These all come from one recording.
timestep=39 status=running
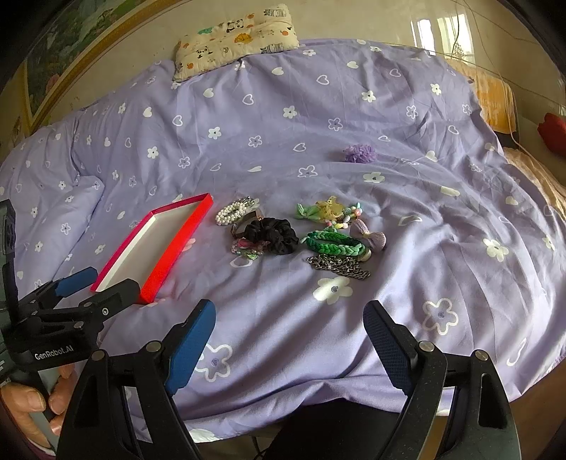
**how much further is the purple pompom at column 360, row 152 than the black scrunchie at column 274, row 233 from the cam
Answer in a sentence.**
The range offset of the purple pompom at column 360, row 152 beyond the black scrunchie at column 274, row 233 is 0.15 metres.

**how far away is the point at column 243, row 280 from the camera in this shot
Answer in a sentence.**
As far as I can tell, the point at column 243, row 280 is 0.26 metres from the camera.

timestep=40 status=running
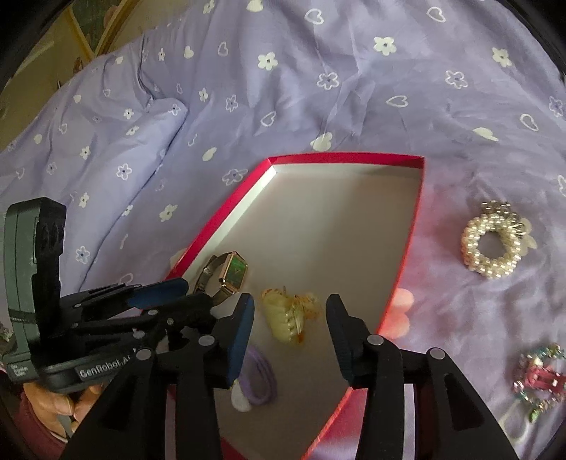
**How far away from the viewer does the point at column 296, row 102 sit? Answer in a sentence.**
Relative to the camera, the point at column 296, row 102 sits at a depth of 0.34 metres.

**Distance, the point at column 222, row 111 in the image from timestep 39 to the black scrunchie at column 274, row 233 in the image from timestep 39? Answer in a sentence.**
The distance of the point at column 222, row 111 in the image from timestep 39 from the black scrunchie at column 274, row 233 in the image from timestep 39 is about 0.54 metres.

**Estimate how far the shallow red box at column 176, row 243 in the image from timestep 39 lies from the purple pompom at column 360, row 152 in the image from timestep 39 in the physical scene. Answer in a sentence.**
Between the purple pompom at column 360, row 152 in the image from timestep 39 and the shallow red box at column 176, row 243 in the image from timestep 39, the distance is 0.41 metres.

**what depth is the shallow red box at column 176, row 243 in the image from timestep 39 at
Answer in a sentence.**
Along the camera's viewing axis, the shallow red box at column 176, row 243 in the image from timestep 39 is 0.34 metres out.

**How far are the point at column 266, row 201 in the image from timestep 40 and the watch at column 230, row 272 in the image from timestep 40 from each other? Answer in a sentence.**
Going straight from the point at column 266, row 201 in the image from timestep 40 to the watch at column 230, row 272 in the image from timestep 40 covers 0.11 metres.

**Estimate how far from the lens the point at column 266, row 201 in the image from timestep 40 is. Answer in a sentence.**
In camera coordinates, the point at column 266, row 201 in the image from timestep 40 has a depth of 0.27 metres.

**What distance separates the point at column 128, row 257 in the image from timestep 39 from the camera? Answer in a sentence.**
The estimated depth of the point at column 128, row 257 in the image from timestep 39 from the camera is 0.41 metres.

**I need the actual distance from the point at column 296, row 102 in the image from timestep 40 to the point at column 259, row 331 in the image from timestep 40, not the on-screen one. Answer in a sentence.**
The vector from the point at column 296, row 102 in the image from timestep 40 to the point at column 259, row 331 in the image from timestep 40 has a length of 0.38 metres.

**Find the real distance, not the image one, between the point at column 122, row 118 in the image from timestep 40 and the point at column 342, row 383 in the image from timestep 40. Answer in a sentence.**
A string stretched from the point at column 122, row 118 in the image from timestep 40 to the point at column 342, row 383 in the image from timestep 40 would measure 0.94 metres.

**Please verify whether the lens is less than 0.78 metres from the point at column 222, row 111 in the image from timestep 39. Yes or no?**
yes

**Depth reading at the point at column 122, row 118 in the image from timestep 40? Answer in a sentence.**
The photo places the point at column 122, row 118 in the image from timestep 40 at a depth of 0.53 metres.

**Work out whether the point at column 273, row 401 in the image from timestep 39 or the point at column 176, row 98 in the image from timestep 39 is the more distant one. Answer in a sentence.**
Between the point at column 176, row 98 in the image from timestep 39 and the point at column 273, row 401 in the image from timestep 39, the one that lies farther from the camera is the point at column 176, row 98 in the image from timestep 39.

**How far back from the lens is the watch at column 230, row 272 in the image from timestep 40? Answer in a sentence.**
The camera sees the watch at column 230, row 272 in the image from timestep 40 at a depth of 0.19 metres.

